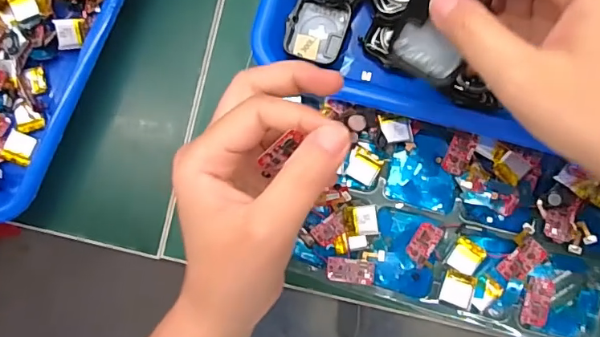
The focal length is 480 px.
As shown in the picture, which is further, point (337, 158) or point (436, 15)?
point (436, 15)

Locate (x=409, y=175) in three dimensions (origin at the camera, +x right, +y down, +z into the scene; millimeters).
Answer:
(71, 4, 310)

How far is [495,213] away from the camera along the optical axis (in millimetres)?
301

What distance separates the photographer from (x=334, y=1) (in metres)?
0.293

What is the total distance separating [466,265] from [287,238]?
0.526ft

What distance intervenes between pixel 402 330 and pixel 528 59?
304 mm

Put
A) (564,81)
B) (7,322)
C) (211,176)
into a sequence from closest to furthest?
1. (564,81)
2. (211,176)
3. (7,322)

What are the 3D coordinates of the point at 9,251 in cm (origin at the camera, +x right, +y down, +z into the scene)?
(-74.5, 21.3, 122.6)

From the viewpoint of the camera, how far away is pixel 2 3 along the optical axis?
0.335 m

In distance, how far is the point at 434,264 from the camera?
0.999 ft

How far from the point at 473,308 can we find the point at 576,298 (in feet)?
0.208

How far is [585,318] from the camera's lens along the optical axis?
296 millimetres

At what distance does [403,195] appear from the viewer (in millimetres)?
307

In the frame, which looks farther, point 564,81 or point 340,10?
point 340,10

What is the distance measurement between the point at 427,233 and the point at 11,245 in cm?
124.2

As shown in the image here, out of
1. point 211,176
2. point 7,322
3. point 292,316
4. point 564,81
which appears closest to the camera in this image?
point 564,81

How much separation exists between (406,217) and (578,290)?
0.377 ft

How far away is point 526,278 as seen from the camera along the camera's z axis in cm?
29.9

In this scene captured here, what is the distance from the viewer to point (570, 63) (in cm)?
17.9

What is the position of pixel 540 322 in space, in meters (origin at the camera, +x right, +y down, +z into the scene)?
(0.148, 0.095, 0.295)

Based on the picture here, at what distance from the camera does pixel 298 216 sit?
190mm

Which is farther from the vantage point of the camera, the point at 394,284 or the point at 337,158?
the point at 394,284

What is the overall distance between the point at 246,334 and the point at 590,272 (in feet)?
0.705
